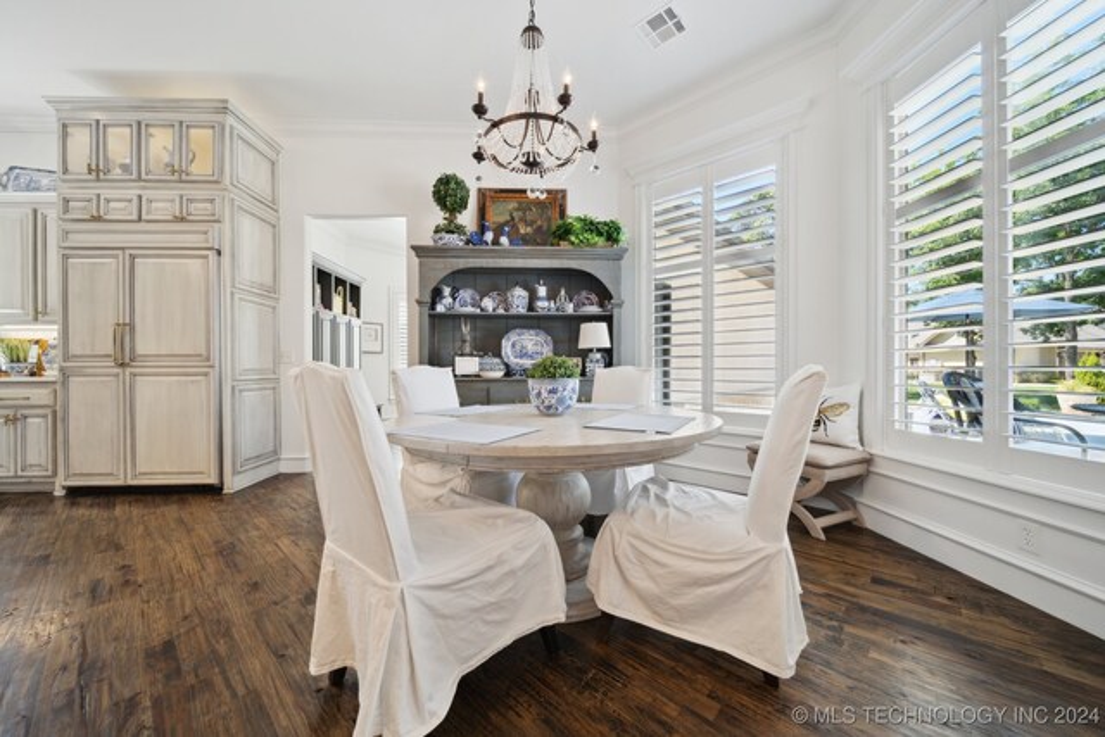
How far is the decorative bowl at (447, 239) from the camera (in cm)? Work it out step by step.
Endpoints: (431, 238), (467, 240)
Physical size ≈ 28.4 cm
Apparent size = sqrt((467 - 431)^2 + (240 - 238)^2) = 36 px
Focal length ≈ 480 px
Depth = focal length * physical size / apparent size = 480 * 28.4 / 36 = 378.7 cm
